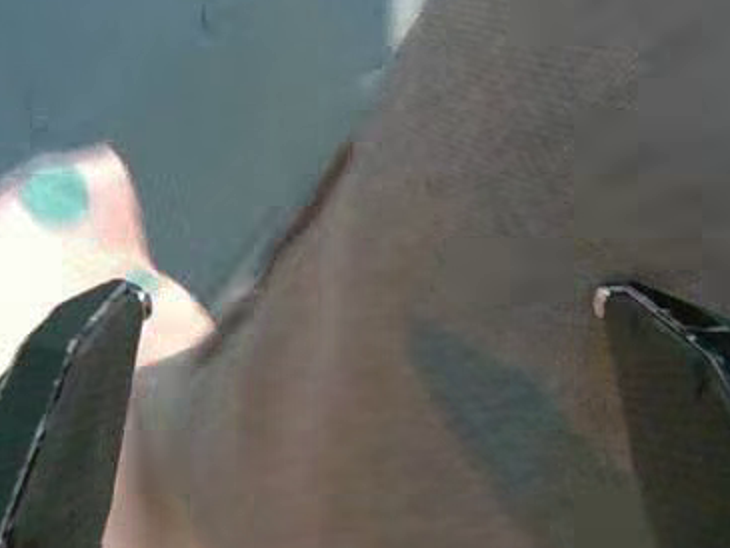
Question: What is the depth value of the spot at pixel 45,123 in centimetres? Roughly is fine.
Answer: 51

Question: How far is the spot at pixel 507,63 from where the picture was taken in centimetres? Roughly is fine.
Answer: 11

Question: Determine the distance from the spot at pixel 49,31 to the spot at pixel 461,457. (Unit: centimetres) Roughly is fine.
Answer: 46

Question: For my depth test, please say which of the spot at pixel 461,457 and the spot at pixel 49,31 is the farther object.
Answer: spot at pixel 49,31

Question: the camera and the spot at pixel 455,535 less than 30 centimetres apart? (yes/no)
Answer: Yes.

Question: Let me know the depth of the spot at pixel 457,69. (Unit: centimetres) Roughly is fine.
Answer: 12

